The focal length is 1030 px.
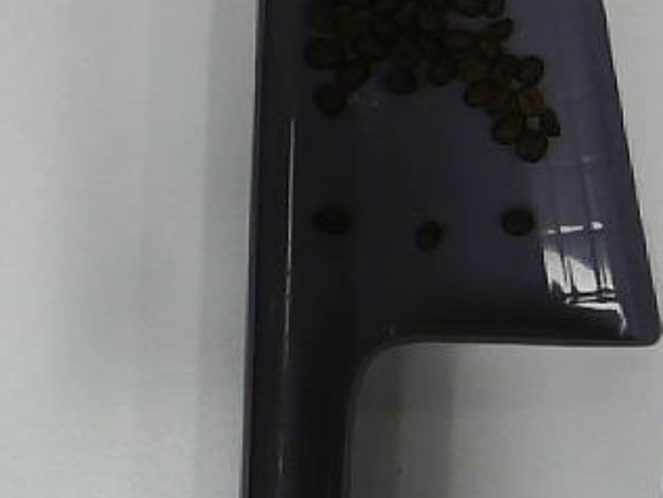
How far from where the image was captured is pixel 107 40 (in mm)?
300

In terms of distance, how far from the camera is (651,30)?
0.31 metres

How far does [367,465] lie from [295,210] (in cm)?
7.6

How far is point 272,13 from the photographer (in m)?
0.30

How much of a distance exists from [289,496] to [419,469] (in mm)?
38

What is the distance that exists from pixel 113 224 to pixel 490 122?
4.51 inches

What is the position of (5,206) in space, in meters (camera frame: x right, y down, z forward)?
(-0.095, -0.012, 0.297)

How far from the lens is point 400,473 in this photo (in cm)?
30.5

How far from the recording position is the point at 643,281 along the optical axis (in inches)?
12.09

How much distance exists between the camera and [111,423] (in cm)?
29.9

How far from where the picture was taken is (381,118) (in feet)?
0.99

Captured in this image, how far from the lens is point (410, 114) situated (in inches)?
11.94

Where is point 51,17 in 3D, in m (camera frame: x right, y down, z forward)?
(-0.083, -0.068, 0.298)

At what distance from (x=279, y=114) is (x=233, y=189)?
0.03m

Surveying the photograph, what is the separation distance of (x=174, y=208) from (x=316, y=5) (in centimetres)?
7.3

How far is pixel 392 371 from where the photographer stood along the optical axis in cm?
30.5

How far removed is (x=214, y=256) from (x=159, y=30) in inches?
2.72

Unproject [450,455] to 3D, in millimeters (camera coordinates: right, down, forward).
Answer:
(34, 59, 306)
